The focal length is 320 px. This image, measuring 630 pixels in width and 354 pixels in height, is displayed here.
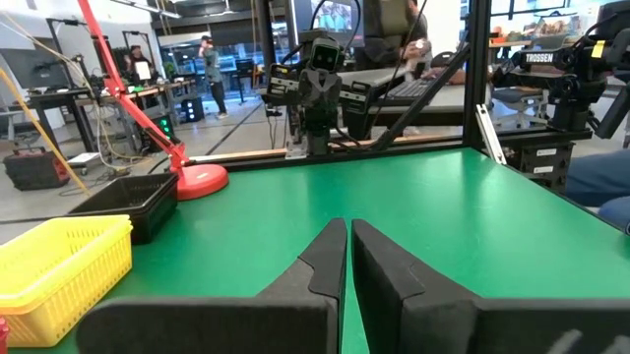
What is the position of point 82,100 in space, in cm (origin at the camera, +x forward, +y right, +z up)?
(362.3, -270.3, 91.4)

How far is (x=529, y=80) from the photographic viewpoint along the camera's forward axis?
85.3 cm

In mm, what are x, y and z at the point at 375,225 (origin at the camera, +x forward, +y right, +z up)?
(460, 83, -65)

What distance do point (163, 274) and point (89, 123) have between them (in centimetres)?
474.2

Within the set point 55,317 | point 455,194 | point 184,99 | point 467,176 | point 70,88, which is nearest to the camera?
point 55,317

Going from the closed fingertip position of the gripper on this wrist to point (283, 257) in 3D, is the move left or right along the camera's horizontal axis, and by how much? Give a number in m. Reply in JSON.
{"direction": "left", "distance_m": 0.054}

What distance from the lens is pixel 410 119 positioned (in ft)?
2.43

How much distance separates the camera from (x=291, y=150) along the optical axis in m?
0.81

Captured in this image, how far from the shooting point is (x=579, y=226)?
40.4 centimetres

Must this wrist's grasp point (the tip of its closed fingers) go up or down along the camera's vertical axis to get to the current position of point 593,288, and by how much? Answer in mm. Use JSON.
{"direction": "down", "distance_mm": 85}

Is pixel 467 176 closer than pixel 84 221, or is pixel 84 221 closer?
pixel 84 221

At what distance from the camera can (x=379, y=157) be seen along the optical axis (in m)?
0.75

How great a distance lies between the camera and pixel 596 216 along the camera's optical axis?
41.9 cm

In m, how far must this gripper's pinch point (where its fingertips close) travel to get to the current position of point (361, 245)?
0.02

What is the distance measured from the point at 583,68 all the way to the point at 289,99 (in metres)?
0.65

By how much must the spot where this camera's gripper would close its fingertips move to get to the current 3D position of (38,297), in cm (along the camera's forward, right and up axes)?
(16.2, -25.0, -8.2)

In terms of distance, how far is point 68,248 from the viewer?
41.0 centimetres

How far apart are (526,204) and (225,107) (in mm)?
5574

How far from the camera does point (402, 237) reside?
0.42m

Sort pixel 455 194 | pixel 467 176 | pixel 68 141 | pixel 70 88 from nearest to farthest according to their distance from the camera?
pixel 455 194, pixel 467 176, pixel 70 88, pixel 68 141

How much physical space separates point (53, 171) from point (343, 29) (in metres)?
3.67

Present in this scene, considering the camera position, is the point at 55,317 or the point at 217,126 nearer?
the point at 55,317

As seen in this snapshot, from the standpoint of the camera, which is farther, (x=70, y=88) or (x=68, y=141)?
(x=68, y=141)

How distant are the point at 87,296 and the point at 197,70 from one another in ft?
18.15

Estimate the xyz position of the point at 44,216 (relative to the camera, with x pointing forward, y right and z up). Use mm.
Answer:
(2723, -2355, -315)

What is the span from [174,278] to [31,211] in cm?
347.7

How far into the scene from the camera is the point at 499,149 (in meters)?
0.67
